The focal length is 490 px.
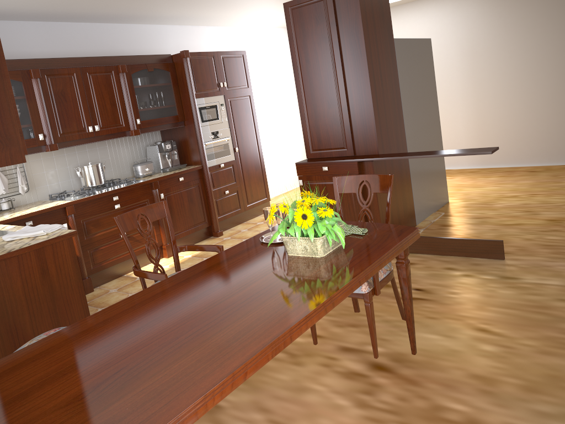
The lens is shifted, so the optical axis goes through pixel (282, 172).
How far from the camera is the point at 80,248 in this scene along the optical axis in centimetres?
418

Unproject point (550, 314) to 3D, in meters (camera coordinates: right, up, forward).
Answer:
(1.47, -0.78, 2.67)

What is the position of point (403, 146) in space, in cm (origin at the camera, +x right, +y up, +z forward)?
(111, 24, 446)

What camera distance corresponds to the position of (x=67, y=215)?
4.10 meters

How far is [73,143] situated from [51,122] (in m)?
0.26

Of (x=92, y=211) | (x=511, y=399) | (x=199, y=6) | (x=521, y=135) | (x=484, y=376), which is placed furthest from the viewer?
(x=521, y=135)

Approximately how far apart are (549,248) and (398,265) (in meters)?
2.14

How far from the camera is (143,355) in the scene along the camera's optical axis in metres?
1.32

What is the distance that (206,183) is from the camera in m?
5.31

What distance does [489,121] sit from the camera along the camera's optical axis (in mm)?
6689

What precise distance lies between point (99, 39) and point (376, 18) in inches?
112

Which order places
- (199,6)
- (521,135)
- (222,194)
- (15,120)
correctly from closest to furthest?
(15,120) → (199,6) → (222,194) → (521,135)

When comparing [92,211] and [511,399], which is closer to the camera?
[511,399]

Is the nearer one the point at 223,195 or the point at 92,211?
the point at 92,211

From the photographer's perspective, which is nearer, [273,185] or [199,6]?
[199,6]

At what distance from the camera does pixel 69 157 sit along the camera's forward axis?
476 centimetres

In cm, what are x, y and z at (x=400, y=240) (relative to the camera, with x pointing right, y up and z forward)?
(46, -27, 192)

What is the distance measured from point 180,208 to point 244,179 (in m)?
1.04

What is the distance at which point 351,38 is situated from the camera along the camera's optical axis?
4.00m

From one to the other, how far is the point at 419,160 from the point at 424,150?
0.60ft

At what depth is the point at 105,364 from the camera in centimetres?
130

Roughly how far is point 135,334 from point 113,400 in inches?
13.4

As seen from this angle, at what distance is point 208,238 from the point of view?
5398 millimetres
